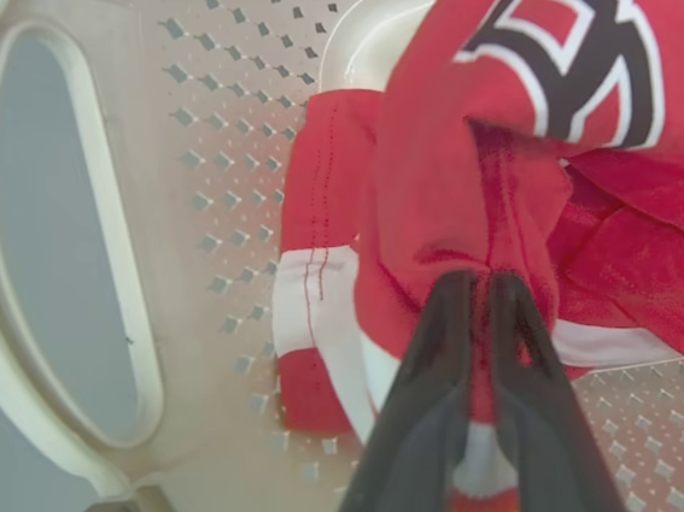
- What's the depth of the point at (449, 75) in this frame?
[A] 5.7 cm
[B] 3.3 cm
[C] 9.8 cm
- C
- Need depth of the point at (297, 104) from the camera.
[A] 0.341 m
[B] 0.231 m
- B
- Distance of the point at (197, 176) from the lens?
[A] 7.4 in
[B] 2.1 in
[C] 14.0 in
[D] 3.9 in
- A
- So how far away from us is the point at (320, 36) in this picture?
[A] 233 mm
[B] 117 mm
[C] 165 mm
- A
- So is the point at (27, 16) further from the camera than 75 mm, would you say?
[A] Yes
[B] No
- A
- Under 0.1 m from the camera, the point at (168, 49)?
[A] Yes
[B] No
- B
